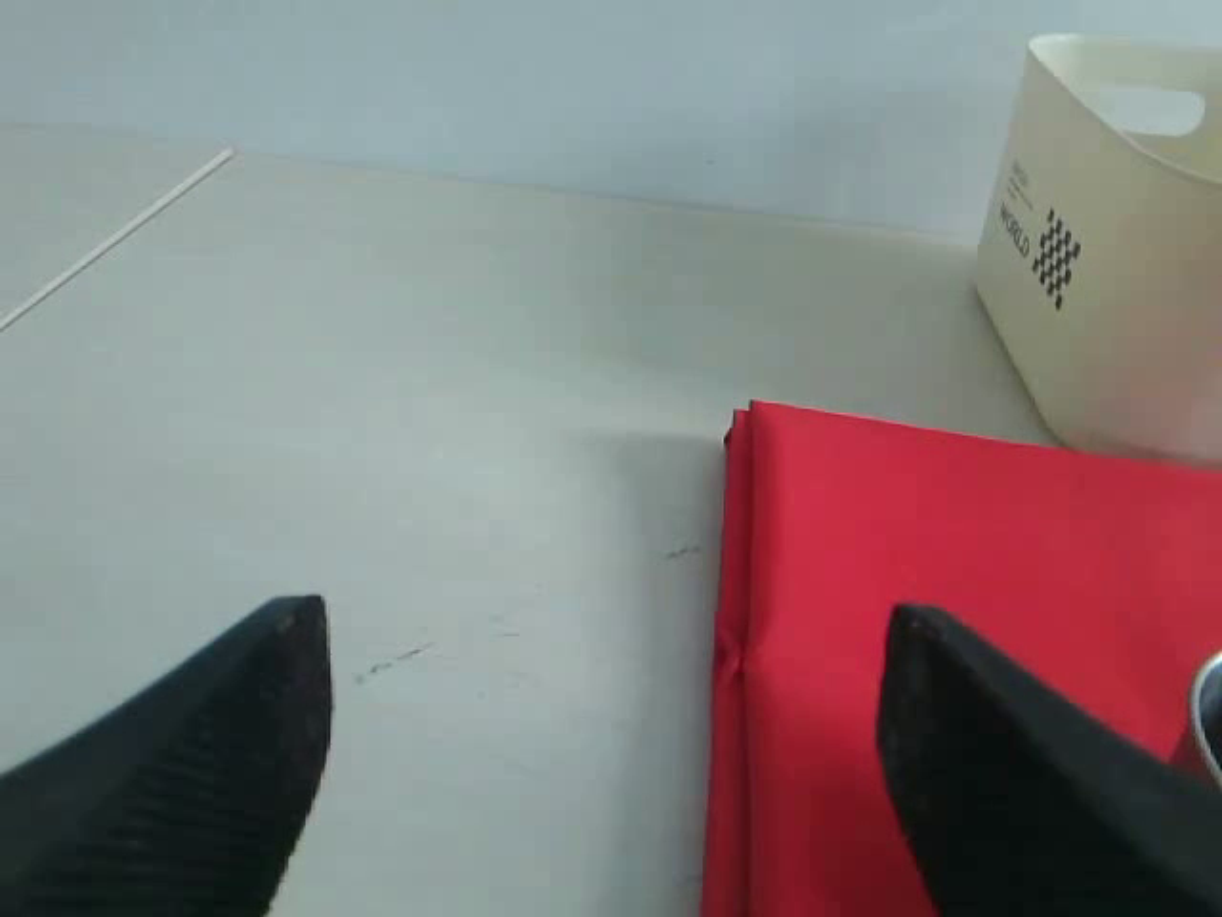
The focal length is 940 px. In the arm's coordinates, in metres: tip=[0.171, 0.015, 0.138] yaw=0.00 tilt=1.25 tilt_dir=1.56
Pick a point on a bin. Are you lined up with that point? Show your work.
Bin: at (1117, 232)
Going straight down, the gripper lands: below the picture
Gap right in the picture ≈ 0.214 m
Gap up in the picture ≈ 0.282 m
Picture right, in the arm's axes = (cos(yaw), sin(yaw)) = (cos(0.00), sin(0.00)) = (1.000, 0.000)
Picture up, in the arm's axes = (-sin(yaw), cos(yaw)) = (0.000, 1.000)
Move = gap right × picture right + gap up × picture up = 0.214 × (1.000, 0.000) + 0.282 × (0.000, 1.000) = (0.214, 0.282) m
New position = tip + move = (0.171, 0.015) + (0.214, 0.282) = (0.385, 0.297) m
Distance to move = √(0.214² + 0.282²) = 0.354 m
Lined up (within 0.02 m)? 0.354 ≥ 0.02, so no
